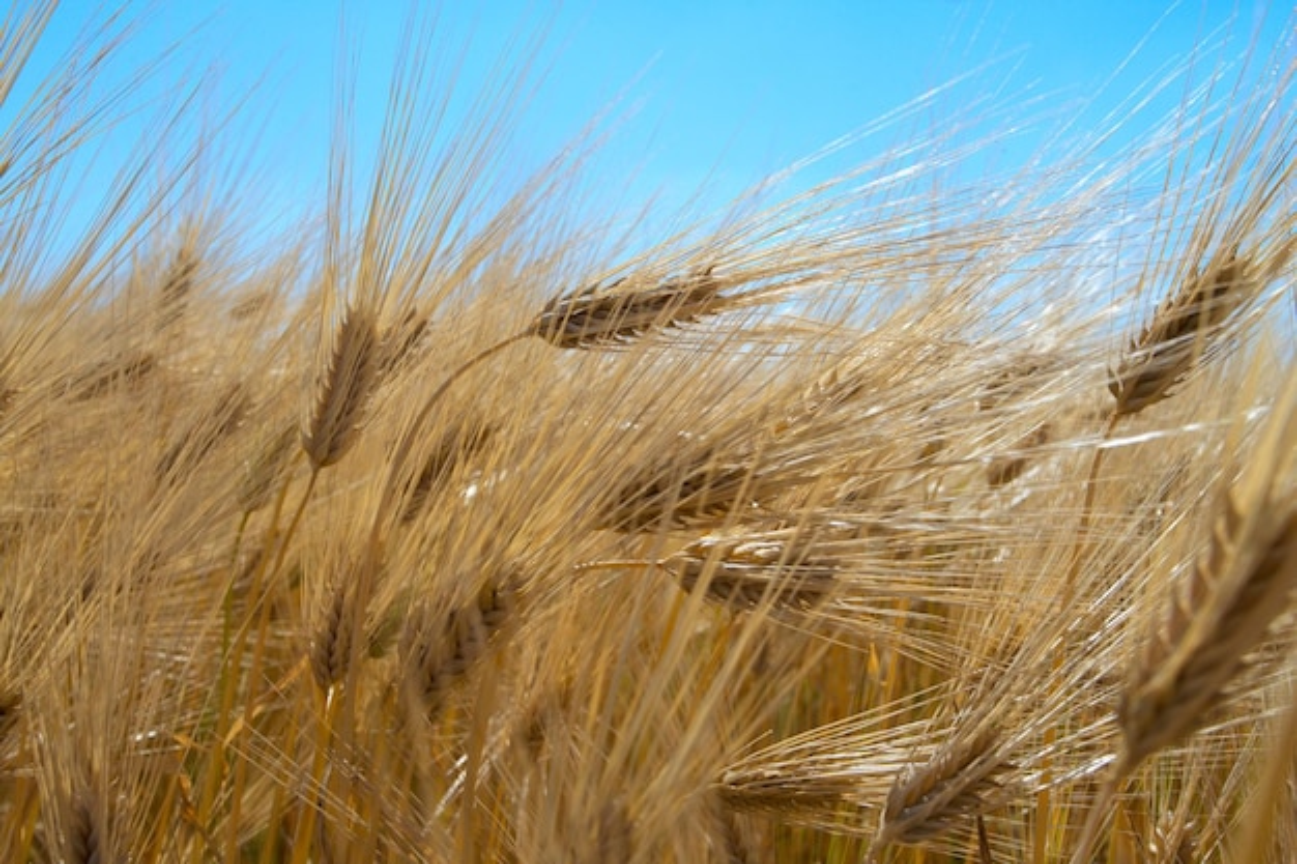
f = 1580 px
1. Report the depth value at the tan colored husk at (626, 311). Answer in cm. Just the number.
52.8
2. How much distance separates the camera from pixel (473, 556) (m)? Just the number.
0.456
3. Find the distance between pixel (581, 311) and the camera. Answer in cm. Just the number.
53.7
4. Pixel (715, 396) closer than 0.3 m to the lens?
nope
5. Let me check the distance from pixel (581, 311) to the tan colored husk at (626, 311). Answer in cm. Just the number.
1.8
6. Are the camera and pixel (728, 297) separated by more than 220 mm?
yep
